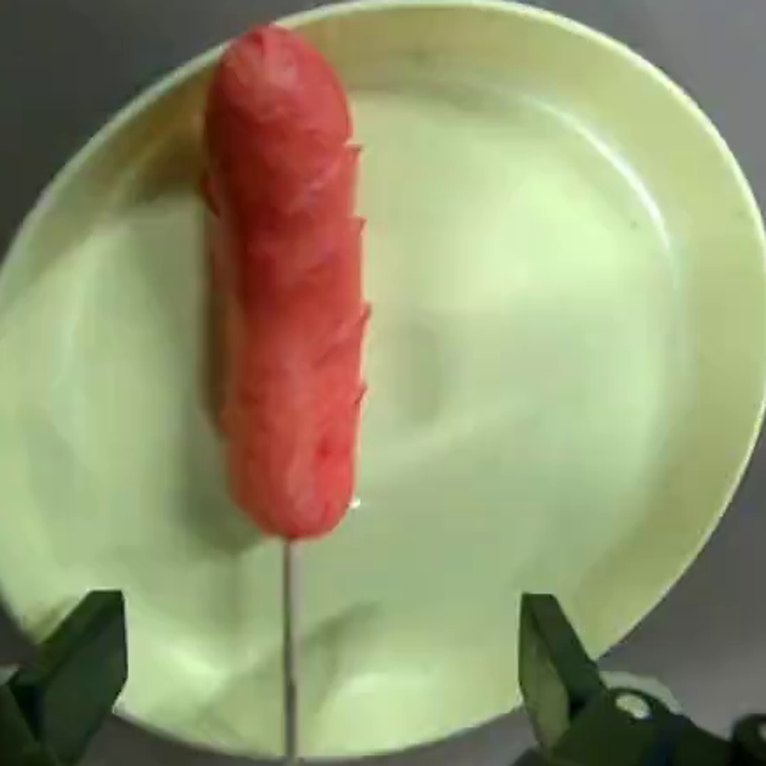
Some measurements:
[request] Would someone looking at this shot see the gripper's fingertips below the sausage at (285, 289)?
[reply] Yes.
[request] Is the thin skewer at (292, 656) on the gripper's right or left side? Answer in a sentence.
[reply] Relative to the gripper, the thin skewer at (292, 656) is on the left.
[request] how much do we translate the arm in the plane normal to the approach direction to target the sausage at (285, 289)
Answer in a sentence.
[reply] The gripper is lined up with the sausage at (285, 289) once it moves 0.6 centimetres to the left and 7.2 centimetres up.
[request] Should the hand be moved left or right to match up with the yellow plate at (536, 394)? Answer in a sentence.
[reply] For alignment with the yellow plate at (536, 394), the direction of travel is right.
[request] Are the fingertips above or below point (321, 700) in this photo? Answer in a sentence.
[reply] In the photo, the fingertips are above point (321, 700).
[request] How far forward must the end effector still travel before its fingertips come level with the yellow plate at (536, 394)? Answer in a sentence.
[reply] The axial distance from the jaws to the yellow plate at (536, 394) is 2.6 centimetres.
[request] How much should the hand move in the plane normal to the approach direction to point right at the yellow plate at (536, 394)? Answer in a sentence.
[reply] The gripper should go 5.2 centimetres to the right and 4.6 centimetres up.
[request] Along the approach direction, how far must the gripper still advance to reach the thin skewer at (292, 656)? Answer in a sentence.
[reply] Looking down the gripper's axis, the fingertips are behind the thin skewer at (292, 656) by 2.0 centimetres.
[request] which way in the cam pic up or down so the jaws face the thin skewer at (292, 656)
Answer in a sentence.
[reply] To face the thin skewer at (292, 656) head-on, the arm should shift in its camera frame down.
